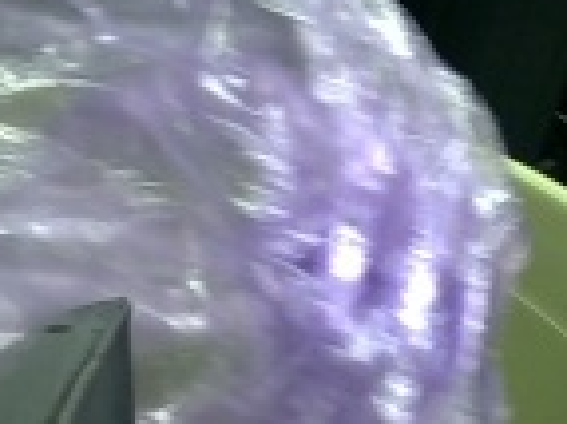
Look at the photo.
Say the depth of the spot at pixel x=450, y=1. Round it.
The spot at pixel x=450, y=1 is at a depth of 5 ft.
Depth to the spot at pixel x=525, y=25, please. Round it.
Measured from the camera, the spot at pixel x=525, y=25 is 5 ft away.
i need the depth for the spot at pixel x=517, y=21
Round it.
By my estimate, the spot at pixel x=517, y=21 is 5 ft from the camera.
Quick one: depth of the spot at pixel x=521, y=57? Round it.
The estimated depth of the spot at pixel x=521, y=57 from the camera is 5 ft.
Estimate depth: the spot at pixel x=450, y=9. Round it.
By my estimate, the spot at pixel x=450, y=9 is 5 ft from the camera.
